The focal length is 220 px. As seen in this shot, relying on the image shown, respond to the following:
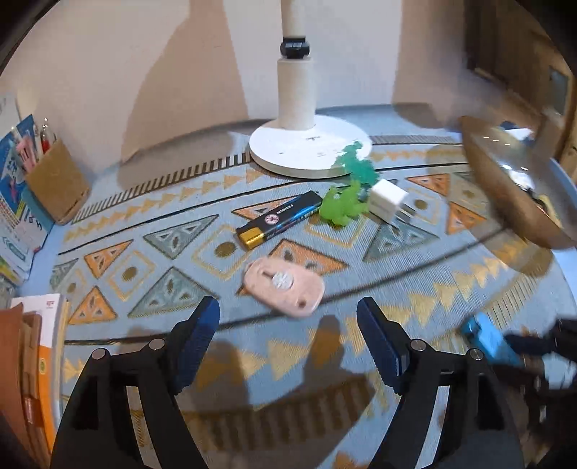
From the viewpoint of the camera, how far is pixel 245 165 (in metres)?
0.255

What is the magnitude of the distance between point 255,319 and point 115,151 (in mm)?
369

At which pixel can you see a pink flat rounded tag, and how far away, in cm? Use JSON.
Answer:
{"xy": [283, 285], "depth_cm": 15.8}

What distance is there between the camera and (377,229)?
0.185 meters

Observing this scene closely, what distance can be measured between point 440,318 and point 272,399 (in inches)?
5.16

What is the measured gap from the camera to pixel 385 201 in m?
0.173

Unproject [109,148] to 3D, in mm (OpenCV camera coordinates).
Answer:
(-304, -159, 266)

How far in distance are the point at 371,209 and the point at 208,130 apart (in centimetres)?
27.8

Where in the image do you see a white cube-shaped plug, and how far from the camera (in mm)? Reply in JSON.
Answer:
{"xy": [389, 200], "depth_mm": 170}

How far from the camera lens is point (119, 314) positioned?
0.143 metres

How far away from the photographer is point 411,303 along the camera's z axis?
14.0 cm

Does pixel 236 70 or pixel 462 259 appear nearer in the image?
pixel 462 259

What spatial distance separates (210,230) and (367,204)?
14.6 centimetres

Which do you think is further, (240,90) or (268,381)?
(240,90)

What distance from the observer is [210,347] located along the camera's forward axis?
0.430 ft

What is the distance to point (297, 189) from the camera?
0.221m

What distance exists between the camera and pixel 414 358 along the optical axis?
0.208 feet

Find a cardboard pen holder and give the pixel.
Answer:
[57,187]

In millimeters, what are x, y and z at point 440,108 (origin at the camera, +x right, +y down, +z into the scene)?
(348, -297, 339)

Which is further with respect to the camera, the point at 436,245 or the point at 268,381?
the point at 436,245
